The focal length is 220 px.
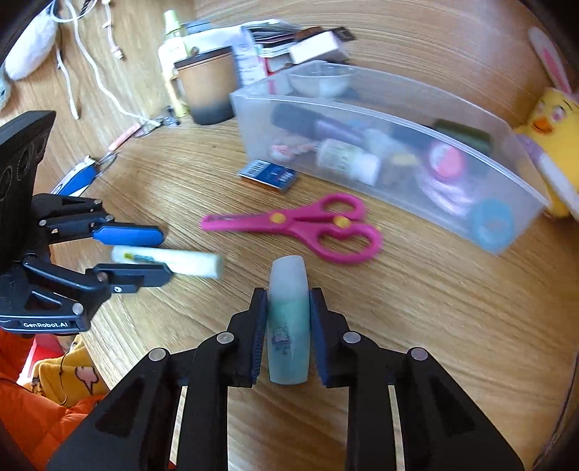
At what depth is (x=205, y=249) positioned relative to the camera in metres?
0.160

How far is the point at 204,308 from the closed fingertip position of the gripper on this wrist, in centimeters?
5.3

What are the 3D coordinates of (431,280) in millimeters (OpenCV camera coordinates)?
(98, 27, 126)

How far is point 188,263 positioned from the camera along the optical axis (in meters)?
0.137

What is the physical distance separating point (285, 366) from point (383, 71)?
406 mm

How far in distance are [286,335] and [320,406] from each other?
0.149 feet

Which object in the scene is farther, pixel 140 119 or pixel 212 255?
pixel 140 119

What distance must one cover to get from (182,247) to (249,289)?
0.068 m

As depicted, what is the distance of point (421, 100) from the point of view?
0.619 ft

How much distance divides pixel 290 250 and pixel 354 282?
0.048 metres

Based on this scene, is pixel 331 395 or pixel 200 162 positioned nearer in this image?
pixel 331 395

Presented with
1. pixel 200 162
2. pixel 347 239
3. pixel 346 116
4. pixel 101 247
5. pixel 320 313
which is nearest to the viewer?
pixel 320 313

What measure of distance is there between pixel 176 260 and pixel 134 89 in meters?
0.422

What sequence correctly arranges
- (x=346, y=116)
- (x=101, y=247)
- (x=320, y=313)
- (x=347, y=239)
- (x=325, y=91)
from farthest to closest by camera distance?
1. (x=325, y=91)
2. (x=101, y=247)
3. (x=347, y=239)
4. (x=346, y=116)
5. (x=320, y=313)

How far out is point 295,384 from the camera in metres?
0.101

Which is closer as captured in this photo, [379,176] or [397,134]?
[397,134]

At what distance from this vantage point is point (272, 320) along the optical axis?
0.109 m

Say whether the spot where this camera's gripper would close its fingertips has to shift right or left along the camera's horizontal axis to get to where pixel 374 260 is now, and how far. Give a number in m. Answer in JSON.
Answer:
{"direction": "right", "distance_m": 0.058}

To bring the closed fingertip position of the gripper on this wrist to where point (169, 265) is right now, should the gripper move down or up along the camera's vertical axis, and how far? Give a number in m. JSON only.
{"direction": "up", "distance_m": 0.019}

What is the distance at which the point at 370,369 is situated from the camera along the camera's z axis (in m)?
0.060

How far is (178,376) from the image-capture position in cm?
6.1

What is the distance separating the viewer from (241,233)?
0.537ft

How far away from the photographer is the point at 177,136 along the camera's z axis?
0.292 m

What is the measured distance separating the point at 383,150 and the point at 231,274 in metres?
0.132

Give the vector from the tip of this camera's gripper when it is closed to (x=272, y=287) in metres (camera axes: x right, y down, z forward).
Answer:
(-0.008, -0.011, -0.010)

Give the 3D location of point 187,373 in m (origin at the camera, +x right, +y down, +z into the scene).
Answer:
(-0.034, 0.046, 0.062)

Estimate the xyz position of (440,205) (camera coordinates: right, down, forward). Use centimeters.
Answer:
(11.5, -2.6, 13.5)
